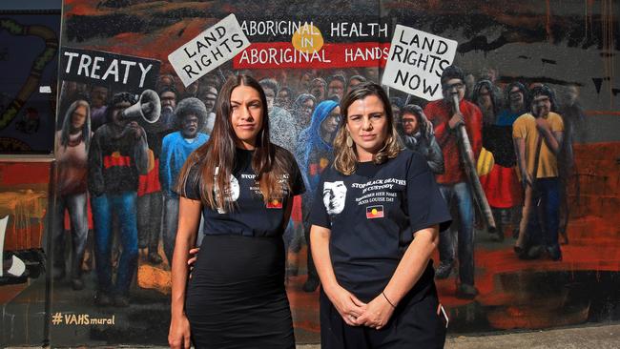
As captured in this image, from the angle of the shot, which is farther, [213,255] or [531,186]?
[531,186]

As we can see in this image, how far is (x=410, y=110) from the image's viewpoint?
491 cm

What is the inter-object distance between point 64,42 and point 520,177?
4.10 metres

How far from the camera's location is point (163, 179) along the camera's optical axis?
16.0 feet

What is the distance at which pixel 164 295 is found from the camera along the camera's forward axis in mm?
4859

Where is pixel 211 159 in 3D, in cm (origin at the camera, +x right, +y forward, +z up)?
(-45, 261, 7)

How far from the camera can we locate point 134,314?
4.85 metres

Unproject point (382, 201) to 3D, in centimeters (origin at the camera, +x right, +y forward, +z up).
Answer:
(31, 244, -12)

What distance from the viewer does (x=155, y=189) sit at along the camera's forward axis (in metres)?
4.86

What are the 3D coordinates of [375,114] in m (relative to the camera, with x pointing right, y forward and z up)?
(0.29, 2.54, 0.26)

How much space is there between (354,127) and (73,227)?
3207 mm

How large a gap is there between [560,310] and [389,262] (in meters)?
3.34

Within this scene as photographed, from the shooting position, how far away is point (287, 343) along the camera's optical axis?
8.66 ft

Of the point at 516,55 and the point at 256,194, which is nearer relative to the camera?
the point at 256,194

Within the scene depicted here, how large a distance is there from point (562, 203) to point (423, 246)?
10.6ft

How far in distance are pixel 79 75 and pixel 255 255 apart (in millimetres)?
3112

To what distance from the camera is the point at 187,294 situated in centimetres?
259

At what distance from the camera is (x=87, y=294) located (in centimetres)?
485

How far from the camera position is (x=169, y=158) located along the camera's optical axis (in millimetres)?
4867

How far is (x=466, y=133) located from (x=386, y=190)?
108 inches

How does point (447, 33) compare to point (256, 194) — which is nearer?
point (256, 194)
